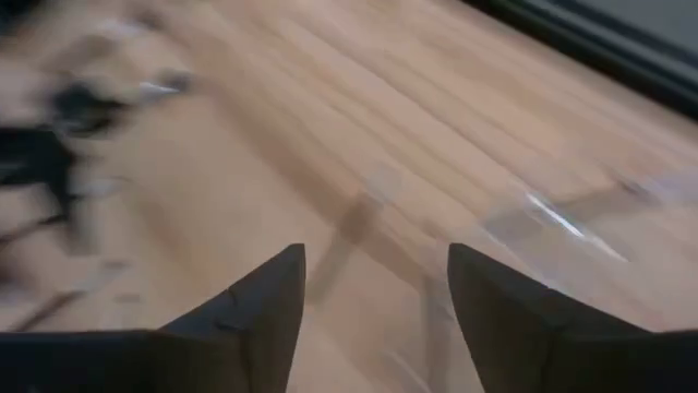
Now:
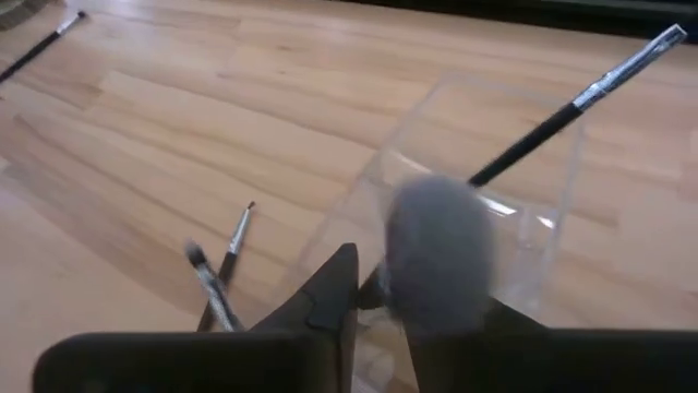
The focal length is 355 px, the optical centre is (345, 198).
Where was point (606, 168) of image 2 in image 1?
[652, 223]
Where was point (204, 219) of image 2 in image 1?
[353, 165]
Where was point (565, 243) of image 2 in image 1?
[602, 262]
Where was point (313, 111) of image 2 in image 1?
[450, 109]
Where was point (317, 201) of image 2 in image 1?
[439, 179]
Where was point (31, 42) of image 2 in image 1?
out of view
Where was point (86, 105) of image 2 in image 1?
[266, 41]
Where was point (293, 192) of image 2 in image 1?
[423, 167]
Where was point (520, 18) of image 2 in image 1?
[637, 85]
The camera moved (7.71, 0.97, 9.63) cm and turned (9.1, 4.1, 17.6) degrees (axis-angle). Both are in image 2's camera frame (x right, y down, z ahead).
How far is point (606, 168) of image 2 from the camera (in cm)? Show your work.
Match in image 1: (652, 223)
Lens distortion: small
With the camera's turn undone = (652, 223) rotated by (-9.1, -4.1, -17.6) degrees = (613, 190)
Disparity in y = 190 − 168 = 22 px
Pixels from centre = 190 − 198 = -8 px
Depth = (focal length × move down − pixels from centre × move ahead) ÷ disparity = (355 × 0.97 − (-8) × 9.63) ÷ 22 = (344.35 − (-77.04)) ÷ 22 = 421.39 ÷ 22 = 19.2 cm
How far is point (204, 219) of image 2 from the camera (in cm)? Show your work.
Match in image 1: (353, 165)
Lens distortion: small
With the camera's turn undone = (353, 165) rotated by (-9.1, -4.1, -17.6) degrees = (326, 224)
Disparity in x = 326 − 204 = 122 px
Pixels from centre = 326 − 345 = -19 px
Depth = (focal length × move right − pixels from centre × move ahead) ÷ disparity = (355 × 7.71 − (-19) × 9.63) ÷ 122 = (2737.05 − (-182.97)) ÷ 122 = 2920.02 ÷ 122 = 23.9 cm
